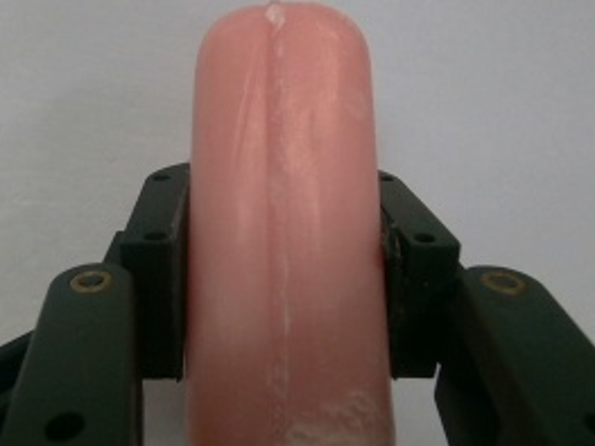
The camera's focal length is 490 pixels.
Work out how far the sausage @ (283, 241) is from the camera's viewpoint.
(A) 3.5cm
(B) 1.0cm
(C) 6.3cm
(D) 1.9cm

C

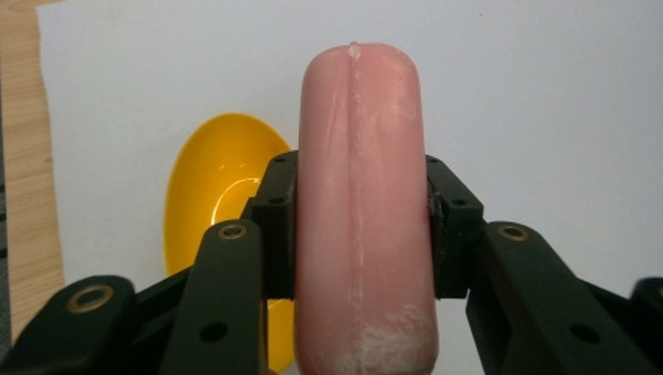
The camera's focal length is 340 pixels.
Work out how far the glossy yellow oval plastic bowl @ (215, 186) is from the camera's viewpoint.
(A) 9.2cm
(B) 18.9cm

B

